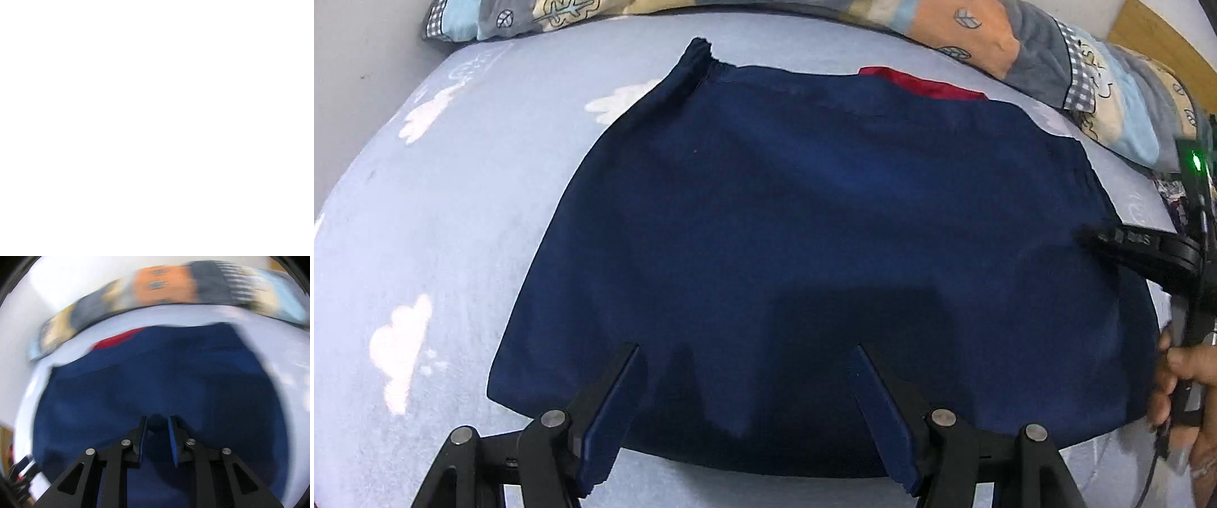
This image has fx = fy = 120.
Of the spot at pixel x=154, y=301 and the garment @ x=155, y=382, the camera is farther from the spot at pixel x=154, y=301.
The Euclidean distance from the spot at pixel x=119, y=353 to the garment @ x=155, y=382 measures 8 cm.
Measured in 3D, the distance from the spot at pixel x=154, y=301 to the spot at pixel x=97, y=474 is 37 cm.
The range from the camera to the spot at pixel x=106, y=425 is 13 cm.
